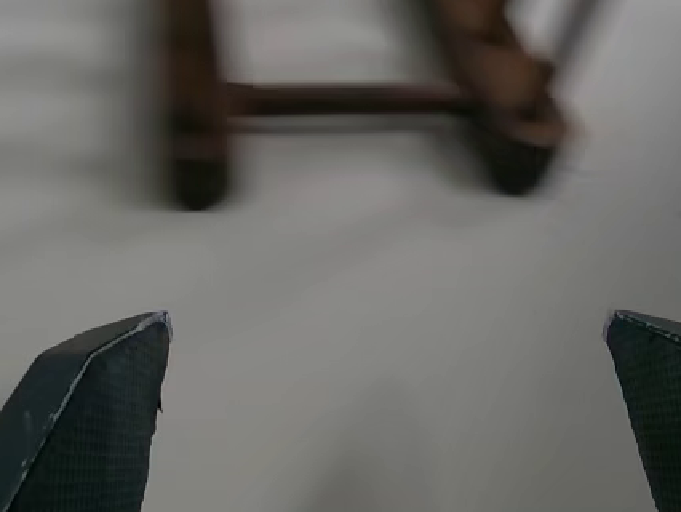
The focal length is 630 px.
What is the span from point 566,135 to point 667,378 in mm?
123

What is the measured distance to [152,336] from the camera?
9.4 centimetres

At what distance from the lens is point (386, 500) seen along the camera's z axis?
0.418ft

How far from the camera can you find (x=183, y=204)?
175 mm

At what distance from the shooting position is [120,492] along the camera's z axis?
0.08 metres

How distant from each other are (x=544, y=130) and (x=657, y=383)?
0.391ft

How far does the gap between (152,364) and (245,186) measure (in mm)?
97

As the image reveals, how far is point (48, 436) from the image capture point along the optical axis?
6.2cm

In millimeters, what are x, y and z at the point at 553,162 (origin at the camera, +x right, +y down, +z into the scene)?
(66, -29, 198)

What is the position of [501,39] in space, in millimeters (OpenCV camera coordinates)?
(56, -75, 222)

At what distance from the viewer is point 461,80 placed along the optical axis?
8.57 inches

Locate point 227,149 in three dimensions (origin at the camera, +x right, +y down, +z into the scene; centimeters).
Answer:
(-3.1, -2.9, 17.4)

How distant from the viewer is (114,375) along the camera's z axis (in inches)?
3.11

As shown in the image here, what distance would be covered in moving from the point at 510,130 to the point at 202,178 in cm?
9.2

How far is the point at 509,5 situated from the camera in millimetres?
233

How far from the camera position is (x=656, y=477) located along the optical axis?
8.9 centimetres

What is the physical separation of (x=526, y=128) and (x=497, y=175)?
1.6 centimetres
